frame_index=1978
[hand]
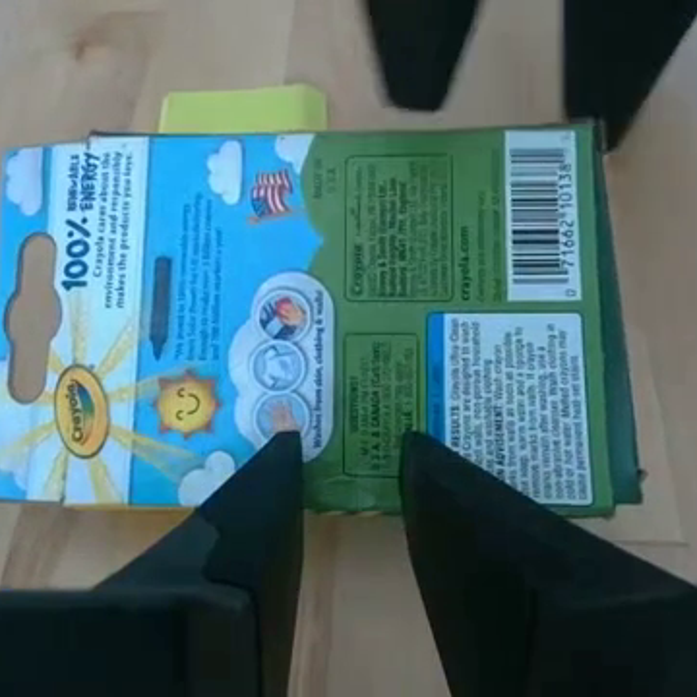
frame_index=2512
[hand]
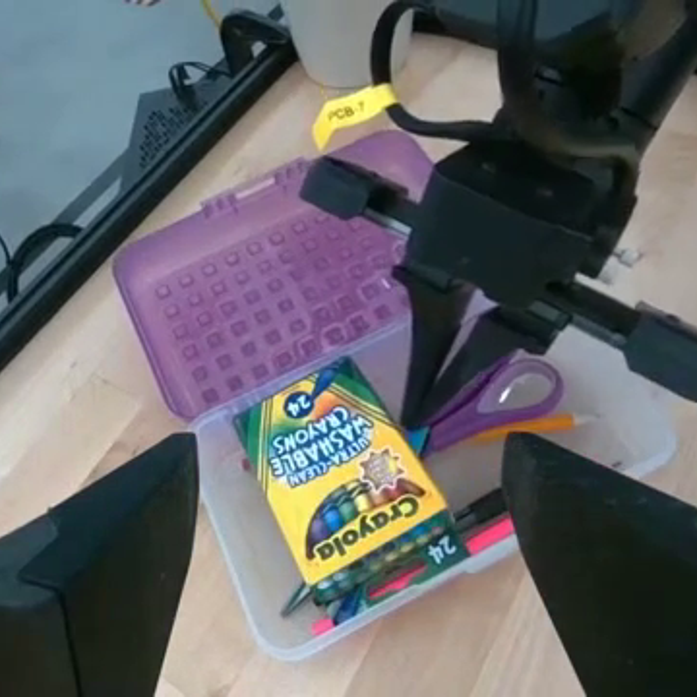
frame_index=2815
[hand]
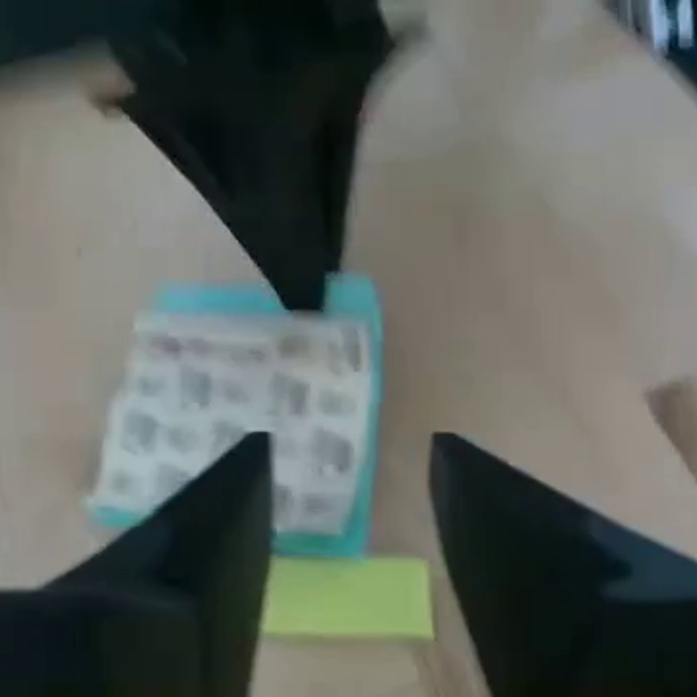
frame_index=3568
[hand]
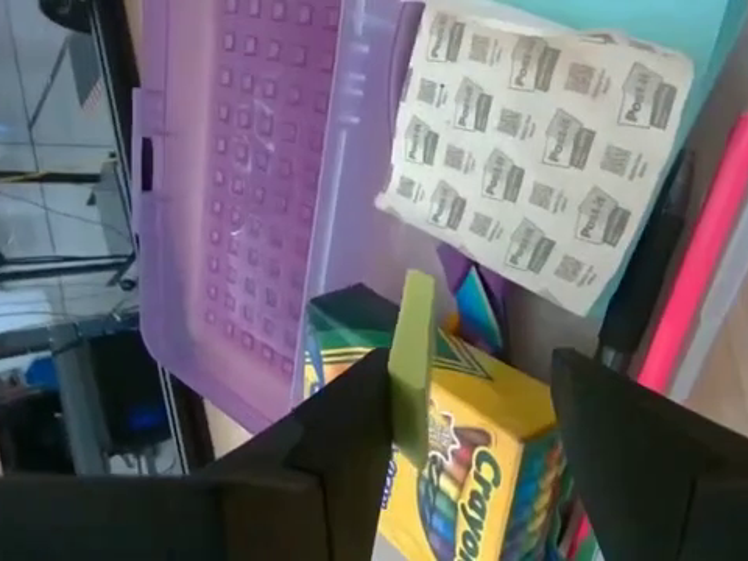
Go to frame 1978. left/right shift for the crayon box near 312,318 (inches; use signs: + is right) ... -0.3
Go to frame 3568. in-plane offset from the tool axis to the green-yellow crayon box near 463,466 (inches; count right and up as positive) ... [0.0, -1.6]
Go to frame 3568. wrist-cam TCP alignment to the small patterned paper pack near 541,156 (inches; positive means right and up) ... [0.7, 1.7]
